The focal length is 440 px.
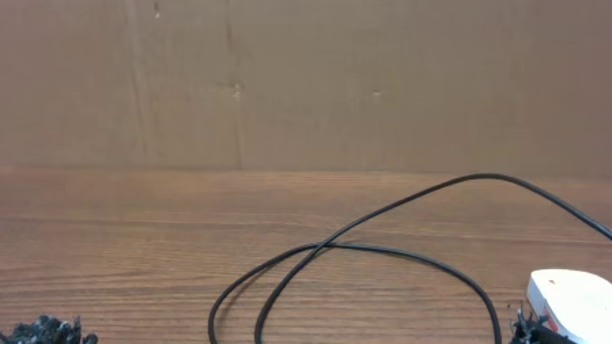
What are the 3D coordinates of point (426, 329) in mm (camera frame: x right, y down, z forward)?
(98, 128, 357)

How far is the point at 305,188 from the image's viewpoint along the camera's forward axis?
59.8 centimetres

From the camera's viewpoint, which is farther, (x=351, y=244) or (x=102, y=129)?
(x=102, y=129)

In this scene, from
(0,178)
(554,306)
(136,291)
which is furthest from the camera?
(0,178)

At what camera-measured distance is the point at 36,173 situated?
674 mm

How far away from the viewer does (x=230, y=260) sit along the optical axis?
0.450 meters

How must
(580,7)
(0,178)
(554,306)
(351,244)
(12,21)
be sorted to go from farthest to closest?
1. (0,178)
2. (12,21)
3. (580,7)
4. (351,244)
5. (554,306)

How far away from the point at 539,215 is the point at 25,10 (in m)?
0.725

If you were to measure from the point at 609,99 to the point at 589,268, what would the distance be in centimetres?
25.9

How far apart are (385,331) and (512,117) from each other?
369 mm

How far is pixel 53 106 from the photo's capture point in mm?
658

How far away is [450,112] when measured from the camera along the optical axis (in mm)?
594

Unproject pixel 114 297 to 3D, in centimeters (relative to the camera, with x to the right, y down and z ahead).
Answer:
(-17.7, 11.6, 40.1)

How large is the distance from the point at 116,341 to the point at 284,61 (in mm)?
395

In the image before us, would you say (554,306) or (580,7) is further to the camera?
(580,7)

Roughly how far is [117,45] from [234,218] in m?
0.304

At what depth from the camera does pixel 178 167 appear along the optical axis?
0.671 m

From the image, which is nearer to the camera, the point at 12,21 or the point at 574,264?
the point at 574,264

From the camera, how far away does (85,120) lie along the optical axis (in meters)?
0.661

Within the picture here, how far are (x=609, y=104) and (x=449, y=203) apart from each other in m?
0.245

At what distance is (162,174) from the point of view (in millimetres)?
652

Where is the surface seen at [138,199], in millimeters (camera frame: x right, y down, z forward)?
(-225, 37, 584)

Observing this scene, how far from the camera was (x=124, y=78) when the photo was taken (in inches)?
24.74
